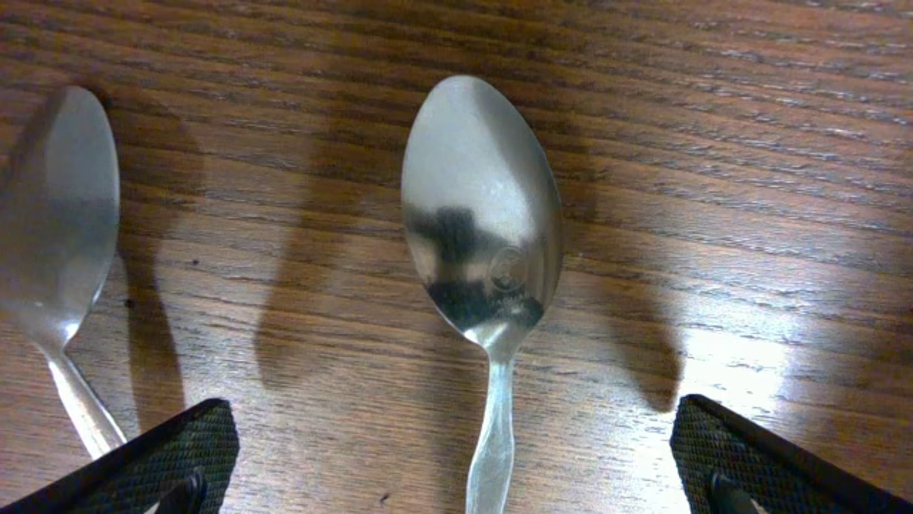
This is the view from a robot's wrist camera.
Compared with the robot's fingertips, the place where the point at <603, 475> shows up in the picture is lower.
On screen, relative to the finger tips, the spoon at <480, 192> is higher.
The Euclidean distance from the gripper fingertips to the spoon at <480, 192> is 5 centimetres.
